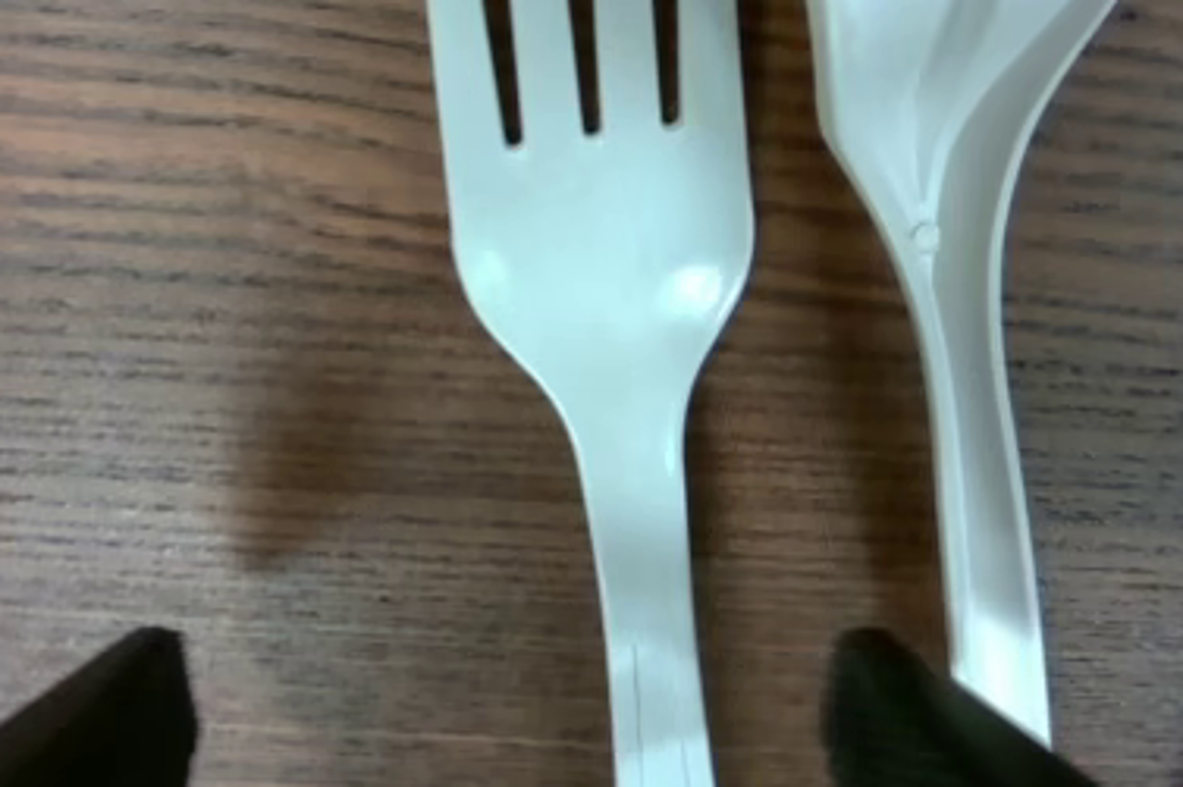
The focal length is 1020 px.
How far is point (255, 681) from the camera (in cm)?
11.3
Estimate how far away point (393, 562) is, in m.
0.108
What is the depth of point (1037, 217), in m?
0.095
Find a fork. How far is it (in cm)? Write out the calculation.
Location: (597, 217)
Edge pixels: (481, 318), (735, 298)
Span in the image = √((735 - 481)² + (318 - 298)²) = 255 px
Actual span ≈ 2.3 cm
Depth = focal length × actual span / span in the image = 1020 × 2.3 / 255 = 9.2 cm
